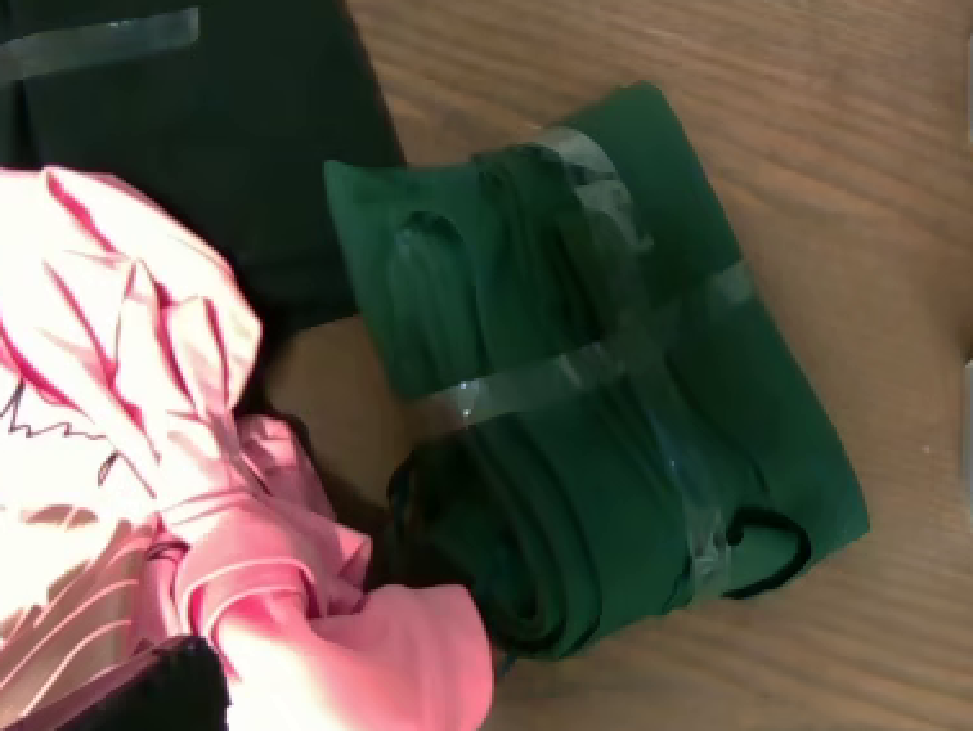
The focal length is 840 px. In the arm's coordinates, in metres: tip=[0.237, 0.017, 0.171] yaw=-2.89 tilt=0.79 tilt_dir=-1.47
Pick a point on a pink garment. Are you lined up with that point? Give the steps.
Pink garment: at (42, 516)
Where the gripper would land if lowered straight down: (519, 666)
Offset right in the picture ~ -0.129 m
Offset up in the picture ~ 0.037 m
Picture right, in the arm's axes = (cos(yaw), sin(yaw)) = (cos(-2.89), sin(-2.89)) = (-0.969, -0.249)
Picture up, in the arm's axes = (-sin(yaw), cos(yaw)) = (0.249, -0.969)
Move = offset right * picture right + offset up * picture up = -0.129 * (-0.969, -0.249) + 0.037 * (0.249, -0.969) = (0.134, -0.004) m
New position = tip + move = (0.237, 0.017) + (0.134, -0.004) = (0.371, 0.013) m
Length of the move = sqrt(0.134**2 + (-0.004)**2) = 0.134 m
Lined up (within 0.02 m)? 0.134 >= 0.02, so no
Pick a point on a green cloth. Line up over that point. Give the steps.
Green cloth: at (544, 498)
Where the gripper would land if lowered straight down: (519, 666)
Offset right in the picture ~ 0.004 m
Offset up in the picture ~ 0.045 m
Picture right, in the arm's axes = (cos(yaw), sin(yaw)) = (cos(-2.89), sin(-2.89)) = (-0.969, -0.249)
Picture up, in the arm's axes = (-sin(yaw), cos(yaw)) = (0.249, -0.969)
Move = offset right * picture right + offset up * picture up = 0.004 * (-0.969, -0.249) + 0.045 * (0.249, -0.969) = (0.007, -0.045) m
New position = tip + move = (0.237, 0.017) + (0.007, -0.045) = (0.244, -0.028) m
Length of the move = sqrt(0.007**2 + (-0.045)**2) = 0.046 m
Lined up to begin with (within 0.02 m)? 0.046 >= 0.02, so no
